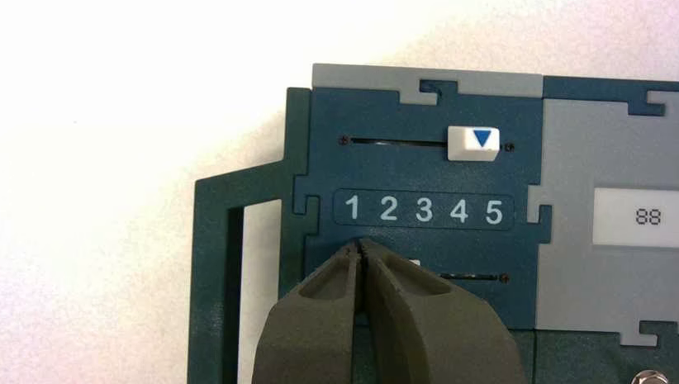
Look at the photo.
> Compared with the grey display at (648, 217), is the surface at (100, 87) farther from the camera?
yes
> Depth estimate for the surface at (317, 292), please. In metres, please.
The camera is 0.09 m from the surface at (317, 292).
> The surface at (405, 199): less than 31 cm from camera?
yes
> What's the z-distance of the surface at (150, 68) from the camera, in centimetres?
It's roughly 24 cm from the lens.
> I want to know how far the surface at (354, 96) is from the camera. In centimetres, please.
The depth is 15 cm.
